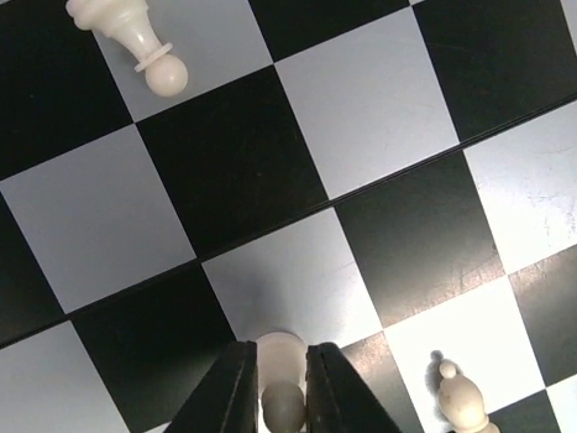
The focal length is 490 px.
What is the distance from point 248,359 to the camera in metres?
0.09

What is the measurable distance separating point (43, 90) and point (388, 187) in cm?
7.6

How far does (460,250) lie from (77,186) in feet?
0.28

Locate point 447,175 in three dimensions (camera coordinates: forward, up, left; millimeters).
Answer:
(108, 9, -35)

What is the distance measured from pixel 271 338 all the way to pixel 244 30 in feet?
0.22

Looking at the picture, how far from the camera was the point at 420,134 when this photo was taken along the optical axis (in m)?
0.11

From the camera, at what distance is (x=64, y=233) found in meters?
0.10

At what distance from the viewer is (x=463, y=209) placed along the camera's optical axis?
0.11 meters

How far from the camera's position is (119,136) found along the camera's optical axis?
0.327ft

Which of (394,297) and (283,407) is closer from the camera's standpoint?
(283,407)

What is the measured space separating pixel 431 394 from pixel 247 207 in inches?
2.49

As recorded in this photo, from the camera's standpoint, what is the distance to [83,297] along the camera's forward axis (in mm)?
105

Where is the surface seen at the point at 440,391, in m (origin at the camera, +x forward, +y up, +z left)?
(0.113, -0.040, -0.035)

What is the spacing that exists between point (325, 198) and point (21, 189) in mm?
65

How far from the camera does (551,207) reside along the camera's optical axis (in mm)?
112

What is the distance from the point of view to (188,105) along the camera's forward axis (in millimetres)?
100

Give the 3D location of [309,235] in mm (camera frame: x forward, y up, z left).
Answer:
(108, -4, -5)

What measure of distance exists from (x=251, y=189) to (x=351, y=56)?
0.116 feet

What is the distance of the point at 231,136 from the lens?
0.10m
